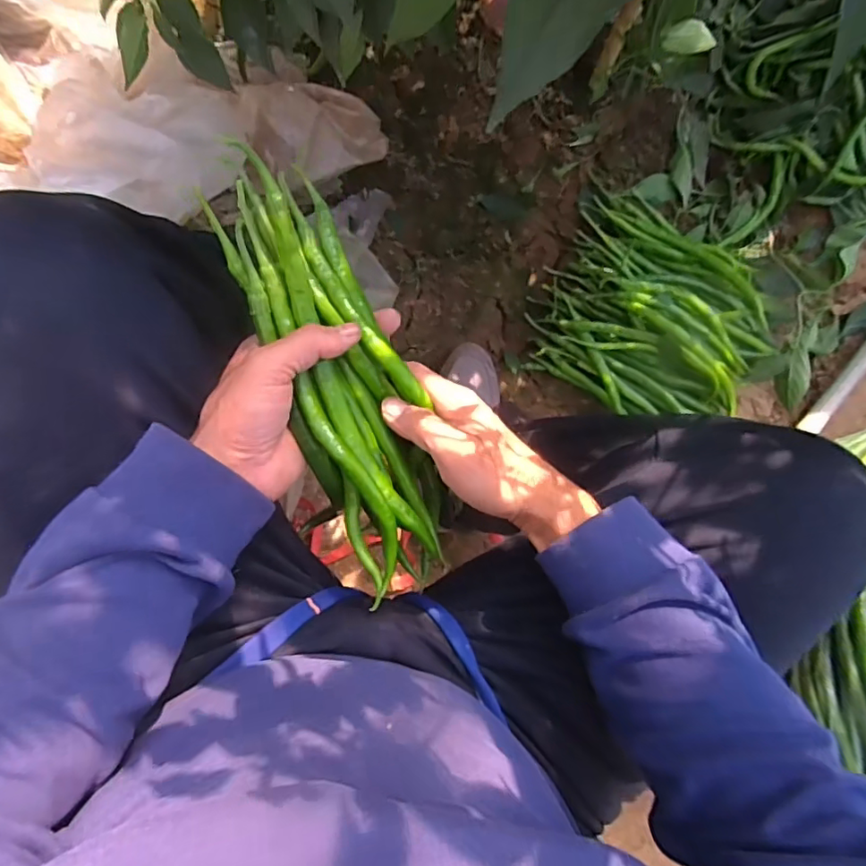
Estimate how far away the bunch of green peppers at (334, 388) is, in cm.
36.9
